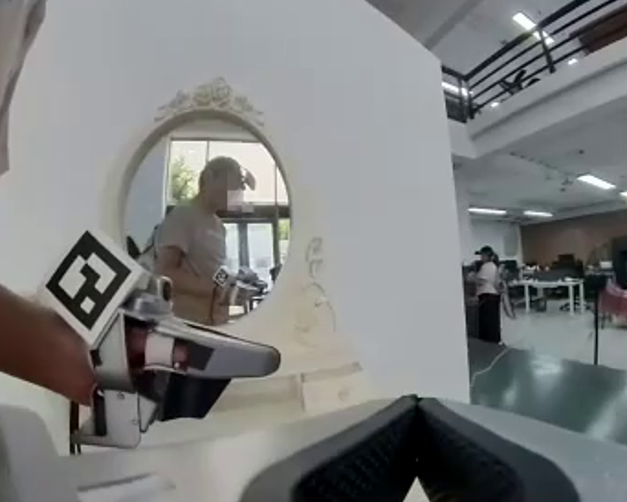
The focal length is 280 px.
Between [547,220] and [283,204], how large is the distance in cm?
550.6

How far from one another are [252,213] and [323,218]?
0.202 metres

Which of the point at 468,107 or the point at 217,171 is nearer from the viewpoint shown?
the point at 217,171

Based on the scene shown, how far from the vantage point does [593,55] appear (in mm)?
1240

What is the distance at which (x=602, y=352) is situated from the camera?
177.6 centimetres

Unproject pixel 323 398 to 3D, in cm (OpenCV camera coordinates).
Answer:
(0.7, 32.0, 57.5)

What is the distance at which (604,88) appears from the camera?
4.066 ft

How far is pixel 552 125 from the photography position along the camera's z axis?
5.950 feet

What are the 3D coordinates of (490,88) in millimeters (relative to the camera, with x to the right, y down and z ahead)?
(2018, -2112, 2709)

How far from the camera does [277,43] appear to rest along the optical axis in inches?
32.85

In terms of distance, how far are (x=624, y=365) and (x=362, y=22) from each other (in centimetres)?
337.6

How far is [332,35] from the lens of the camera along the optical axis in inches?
35.45

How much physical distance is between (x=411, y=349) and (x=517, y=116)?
2.774 metres

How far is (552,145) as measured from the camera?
2.389 meters

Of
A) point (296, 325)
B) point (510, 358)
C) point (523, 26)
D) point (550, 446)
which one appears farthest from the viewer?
point (523, 26)

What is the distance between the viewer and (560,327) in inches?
115.51

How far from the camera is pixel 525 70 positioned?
2.204 m

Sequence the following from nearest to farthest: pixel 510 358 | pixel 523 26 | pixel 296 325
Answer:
1. pixel 296 325
2. pixel 510 358
3. pixel 523 26

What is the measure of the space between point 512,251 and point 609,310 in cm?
206.2

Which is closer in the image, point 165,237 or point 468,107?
point 165,237

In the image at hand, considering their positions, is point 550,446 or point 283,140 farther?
point 283,140

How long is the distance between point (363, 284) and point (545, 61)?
10.536ft

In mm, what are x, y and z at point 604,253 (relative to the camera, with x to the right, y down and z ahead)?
(4877, -32, 3029)
